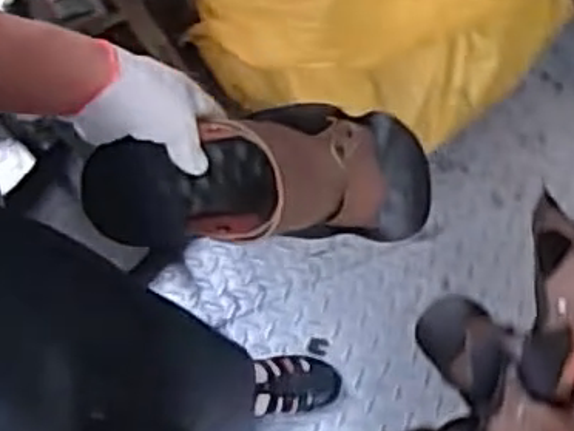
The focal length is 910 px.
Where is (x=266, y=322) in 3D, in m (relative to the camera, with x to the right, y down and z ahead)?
(-0.031, 0.163, 1.400)

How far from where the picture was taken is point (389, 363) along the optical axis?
1356mm

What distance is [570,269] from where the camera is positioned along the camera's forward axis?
923 mm

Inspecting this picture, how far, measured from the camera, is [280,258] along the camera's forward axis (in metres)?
1.44

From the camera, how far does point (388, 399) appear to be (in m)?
1.34

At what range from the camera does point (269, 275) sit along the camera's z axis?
143.1 cm

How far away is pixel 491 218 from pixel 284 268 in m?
0.33

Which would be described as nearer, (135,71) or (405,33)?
(135,71)

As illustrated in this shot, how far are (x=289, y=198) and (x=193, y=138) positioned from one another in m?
0.08

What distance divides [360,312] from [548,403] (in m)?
0.55

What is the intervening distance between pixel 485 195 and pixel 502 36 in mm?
259

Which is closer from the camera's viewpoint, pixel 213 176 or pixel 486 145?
pixel 213 176

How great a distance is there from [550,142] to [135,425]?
3.757ft

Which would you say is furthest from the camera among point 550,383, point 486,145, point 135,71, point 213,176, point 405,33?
point 486,145

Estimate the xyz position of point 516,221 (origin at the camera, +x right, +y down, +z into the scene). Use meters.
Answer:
(0.357, 0.009, 1.386)

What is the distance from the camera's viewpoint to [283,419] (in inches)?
52.31

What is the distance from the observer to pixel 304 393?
1316 mm

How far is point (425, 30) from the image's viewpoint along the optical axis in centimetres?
117.7

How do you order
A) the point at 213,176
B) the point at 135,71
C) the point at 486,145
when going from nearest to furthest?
the point at 135,71 → the point at 213,176 → the point at 486,145

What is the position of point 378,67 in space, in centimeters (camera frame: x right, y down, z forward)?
(12.6, -20.2, 123.6)

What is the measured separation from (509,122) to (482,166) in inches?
4.79

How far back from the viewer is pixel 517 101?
1.54 m

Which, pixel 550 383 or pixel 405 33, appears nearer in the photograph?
pixel 550 383
